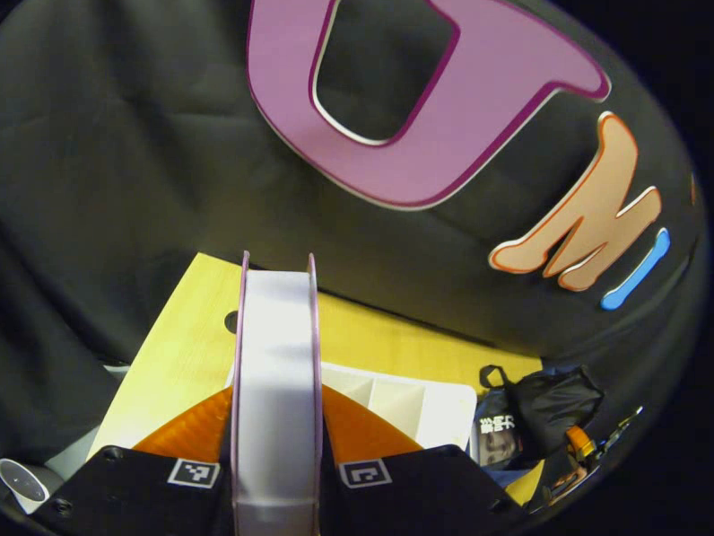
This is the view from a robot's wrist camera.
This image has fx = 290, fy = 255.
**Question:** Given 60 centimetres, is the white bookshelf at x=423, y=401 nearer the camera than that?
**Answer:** yes

